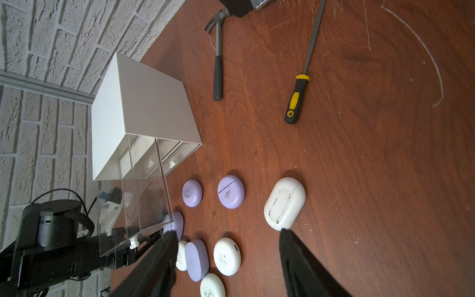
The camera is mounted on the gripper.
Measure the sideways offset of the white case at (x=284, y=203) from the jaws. Estimate: 66 mm to the right.
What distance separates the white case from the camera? 205 mm, roughly.
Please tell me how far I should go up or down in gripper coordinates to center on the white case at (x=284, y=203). Shift 63 mm down.
